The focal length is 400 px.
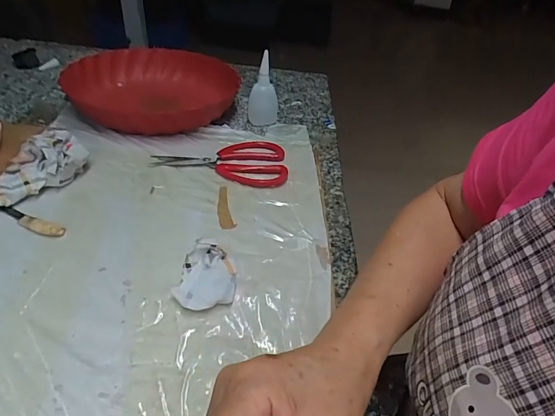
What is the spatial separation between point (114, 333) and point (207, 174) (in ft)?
0.735

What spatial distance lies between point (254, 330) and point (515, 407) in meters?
0.204

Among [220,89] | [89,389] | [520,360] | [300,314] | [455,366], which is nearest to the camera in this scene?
[520,360]

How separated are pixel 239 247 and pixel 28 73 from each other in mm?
568

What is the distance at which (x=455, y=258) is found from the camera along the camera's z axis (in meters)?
0.263

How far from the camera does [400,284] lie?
0.292 m

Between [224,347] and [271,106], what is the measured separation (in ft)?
1.365

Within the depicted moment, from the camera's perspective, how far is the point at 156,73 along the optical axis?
28.80 inches

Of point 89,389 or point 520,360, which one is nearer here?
point 520,360

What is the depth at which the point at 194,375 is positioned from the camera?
0.301m

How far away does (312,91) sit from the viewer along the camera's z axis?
771 mm

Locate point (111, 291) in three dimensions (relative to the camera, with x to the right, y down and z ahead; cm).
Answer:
(-14.2, 7.2, 35.6)

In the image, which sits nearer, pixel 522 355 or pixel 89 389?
pixel 522 355

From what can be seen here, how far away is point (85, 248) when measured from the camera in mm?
395

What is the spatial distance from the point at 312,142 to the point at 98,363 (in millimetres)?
405

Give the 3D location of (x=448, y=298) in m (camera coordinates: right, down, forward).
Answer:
(0.107, 0.057, 0.239)

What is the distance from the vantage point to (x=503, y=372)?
18.5 cm

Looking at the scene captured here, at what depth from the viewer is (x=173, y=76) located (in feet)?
2.403

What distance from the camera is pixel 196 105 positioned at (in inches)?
30.07

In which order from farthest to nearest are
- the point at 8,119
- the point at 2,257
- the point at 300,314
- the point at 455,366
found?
the point at 8,119 > the point at 2,257 > the point at 300,314 > the point at 455,366

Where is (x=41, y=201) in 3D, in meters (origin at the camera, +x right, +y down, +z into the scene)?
(-0.246, -0.007, 0.440)

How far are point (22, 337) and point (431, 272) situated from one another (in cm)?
31.8

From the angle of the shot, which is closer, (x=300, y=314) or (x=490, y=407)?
(x=490, y=407)
